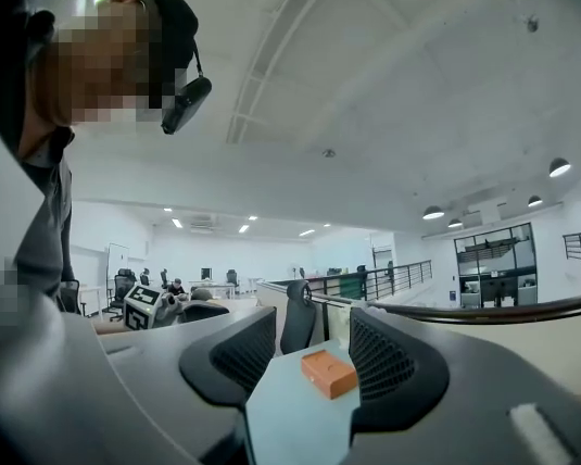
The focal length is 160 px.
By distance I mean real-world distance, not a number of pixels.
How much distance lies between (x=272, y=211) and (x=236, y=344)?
2744mm

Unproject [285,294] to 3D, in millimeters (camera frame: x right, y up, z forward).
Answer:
(-66, -652, 1658)

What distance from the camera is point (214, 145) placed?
8.151 feet

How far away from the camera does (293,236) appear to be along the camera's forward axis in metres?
5.822

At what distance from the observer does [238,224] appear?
5.831m

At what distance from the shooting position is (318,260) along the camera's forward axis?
5.597 m

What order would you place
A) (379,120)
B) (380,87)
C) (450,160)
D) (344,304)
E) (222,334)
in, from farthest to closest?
(450,160) > (379,120) > (380,87) > (344,304) > (222,334)

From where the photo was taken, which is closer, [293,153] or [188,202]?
[188,202]

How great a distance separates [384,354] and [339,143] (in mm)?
3278

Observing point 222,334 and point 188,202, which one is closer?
point 222,334

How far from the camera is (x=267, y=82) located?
1.542 m

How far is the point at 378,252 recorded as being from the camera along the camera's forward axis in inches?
188.05

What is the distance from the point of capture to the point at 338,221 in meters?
3.251

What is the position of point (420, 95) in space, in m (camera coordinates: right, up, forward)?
(1.827, 2.038, 1.475)

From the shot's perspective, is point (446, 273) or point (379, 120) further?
point (446, 273)

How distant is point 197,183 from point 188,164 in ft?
1.144

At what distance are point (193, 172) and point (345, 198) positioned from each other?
2.912 metres

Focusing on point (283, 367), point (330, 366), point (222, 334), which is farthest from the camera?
point (283, 367)

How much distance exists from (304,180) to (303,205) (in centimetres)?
49.8

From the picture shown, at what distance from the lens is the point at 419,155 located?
2.610 m

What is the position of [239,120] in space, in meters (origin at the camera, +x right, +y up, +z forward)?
(-0.787, 1.623, 2.092)

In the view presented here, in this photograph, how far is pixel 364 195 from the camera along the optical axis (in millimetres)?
3565

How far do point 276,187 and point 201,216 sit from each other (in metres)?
3.941
